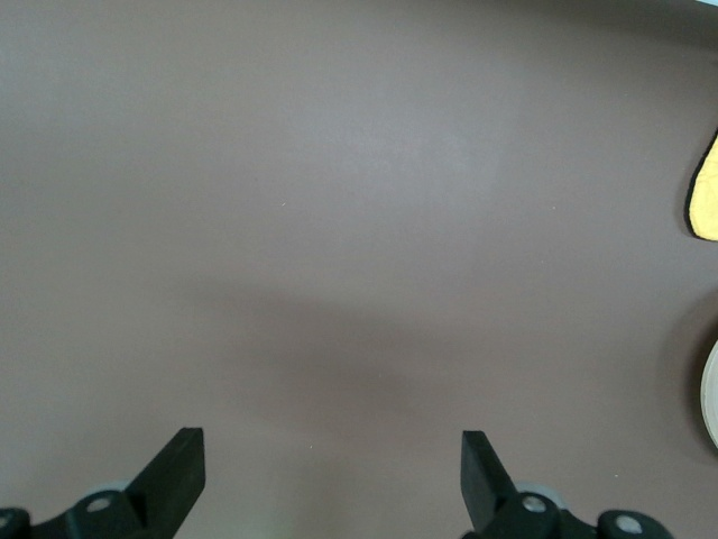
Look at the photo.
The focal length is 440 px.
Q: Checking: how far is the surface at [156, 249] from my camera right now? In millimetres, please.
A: About 616 millimetres.
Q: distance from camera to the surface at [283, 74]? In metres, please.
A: About 0.578 metres.
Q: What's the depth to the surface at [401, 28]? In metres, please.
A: About 0.567 metres.
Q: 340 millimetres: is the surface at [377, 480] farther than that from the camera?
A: Yes.
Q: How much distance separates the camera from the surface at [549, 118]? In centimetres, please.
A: About 57.8 centimetres.
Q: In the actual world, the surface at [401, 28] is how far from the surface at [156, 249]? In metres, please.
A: About 0.451 metres.
